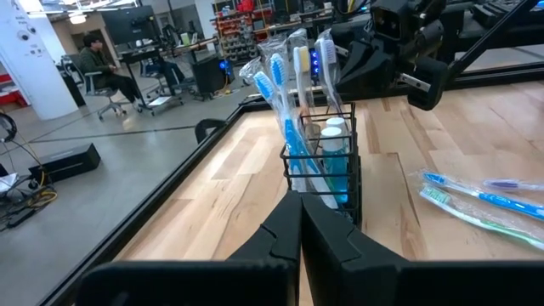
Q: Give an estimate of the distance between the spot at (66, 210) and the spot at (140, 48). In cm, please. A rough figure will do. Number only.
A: 236
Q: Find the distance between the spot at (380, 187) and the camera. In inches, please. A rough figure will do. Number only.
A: 15
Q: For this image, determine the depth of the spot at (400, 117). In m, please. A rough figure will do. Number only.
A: 0.56
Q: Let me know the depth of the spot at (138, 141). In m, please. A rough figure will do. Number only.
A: 3.14
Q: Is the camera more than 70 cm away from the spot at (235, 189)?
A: No.
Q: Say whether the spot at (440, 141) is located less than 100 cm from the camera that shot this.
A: Yes.
